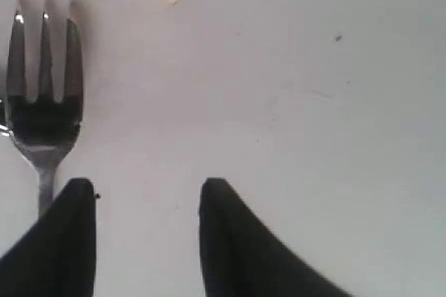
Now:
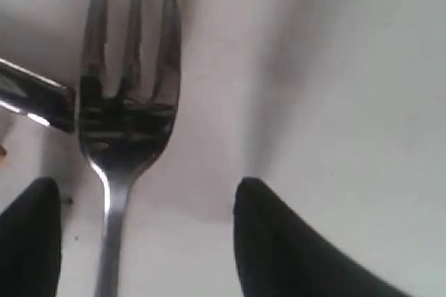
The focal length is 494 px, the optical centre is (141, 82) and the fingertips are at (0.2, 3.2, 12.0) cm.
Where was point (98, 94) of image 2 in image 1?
[23, 102]
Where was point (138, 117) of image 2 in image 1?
[54, 116]
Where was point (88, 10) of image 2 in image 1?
[10, 40]
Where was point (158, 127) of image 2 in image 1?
[70, 122]
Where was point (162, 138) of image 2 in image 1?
[70, 130]
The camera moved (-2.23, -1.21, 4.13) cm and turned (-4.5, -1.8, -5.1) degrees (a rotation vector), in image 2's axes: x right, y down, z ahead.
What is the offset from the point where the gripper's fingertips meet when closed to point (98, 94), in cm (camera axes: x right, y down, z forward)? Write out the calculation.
In image 1: (23, 102)
Lens distortion: small
Corrected for the turn = (23, 102) rotated by (4.5, 1.8, 5.1) degrees = (40, 53)
Shift in x = 40 - 98 = -58 px
Pixels from centre = 40 - 141 = -101 px
Depth = (focal length × move right - pixels from centre × move ahead) / shift = (494 × (-2.23) - (-101) × 4.13) / (-58) = (-1101.62 - (-417.13)) / (-58) = -684.49 / (-58) = 11.8 cm
Right of the camera = (x - centre x) × depth / focal length = (98 - 141) × 11.8 / 494 = -1.0 cm
Down from the camera = (y - centre y) × depth / focal length = (94 - 82) × 11.8 / 494 = 0.3 cm
From the fingertips = (right, down, depth) - fingertips = (-1.0, 0.3, 11.8) - (0.2, 3.2, 12.0) = (-1.2, -2.9, -0.2) cm
Between the fingers? no
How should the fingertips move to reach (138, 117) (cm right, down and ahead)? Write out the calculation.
In image 1: (54, 116)
Lens distortion: small
Corrected for the turn = (54, 116) rotated by (4.5, 1.8, 5.1) degrees = (69, 70)
Shift in x = 69 - 138 = -69 px
Pixels from centre = 69 - 141 = -72 px
Depth = (focal length × move right - pixels from centre × move ahead) / shift = (494 × (-2.23) - (-72) × 4.13) / (-69) = (-1101.62 - (-297.36)) / (-69) = -804.26 / (-69) = 11.7 cm
Right of the camera = (x - centre x) × depth / focal length = (138 - 141) × 11.7 / 494 = -0.1 cm
Down from the camera = (y - centre y) × depth / focal length = (117 - 82) × 11.7 / 494 = 0.8 cm
From the fingertips = (right, down, depth) - fingertips = (-0.1, 0.8, 11.7) - (0.2, 3.2, 12.0) = (-0.3, -2.4, -0.3) cm
Between the fingers? no
